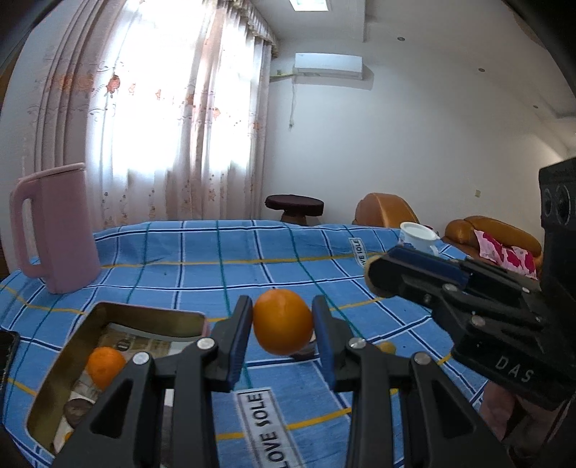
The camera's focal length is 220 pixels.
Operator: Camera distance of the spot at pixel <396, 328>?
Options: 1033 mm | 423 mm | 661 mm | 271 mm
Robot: 271 mm
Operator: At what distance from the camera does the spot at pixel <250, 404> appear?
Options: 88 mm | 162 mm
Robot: 162 mm
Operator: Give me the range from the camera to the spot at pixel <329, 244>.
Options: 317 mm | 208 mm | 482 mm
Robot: 482 mm
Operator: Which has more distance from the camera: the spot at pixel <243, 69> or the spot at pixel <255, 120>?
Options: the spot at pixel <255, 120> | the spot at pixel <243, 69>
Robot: the spot at pixel <255, 120>
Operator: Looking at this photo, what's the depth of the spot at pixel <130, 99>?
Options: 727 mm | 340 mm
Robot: 727 mm
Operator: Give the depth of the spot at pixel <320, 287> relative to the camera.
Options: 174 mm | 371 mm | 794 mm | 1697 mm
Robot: 371 mm
